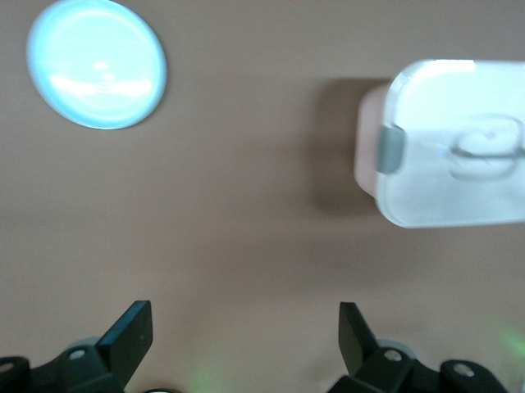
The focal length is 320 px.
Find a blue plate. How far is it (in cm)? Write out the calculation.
Position in the image: (97, 65)
Endpoints: (28, 65), (166, 65)
Size in the image = 166 - 28 = 138 px
Physical size ≈ 19.6 cm
Depth = focal length × physical size / size in the image = 320 × 19.6 / 138 = 45.4 cm
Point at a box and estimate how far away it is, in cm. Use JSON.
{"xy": [459, 156], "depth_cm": 46.2}
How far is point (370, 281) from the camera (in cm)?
67.8
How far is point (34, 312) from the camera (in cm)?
57.2
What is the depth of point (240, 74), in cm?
52.6
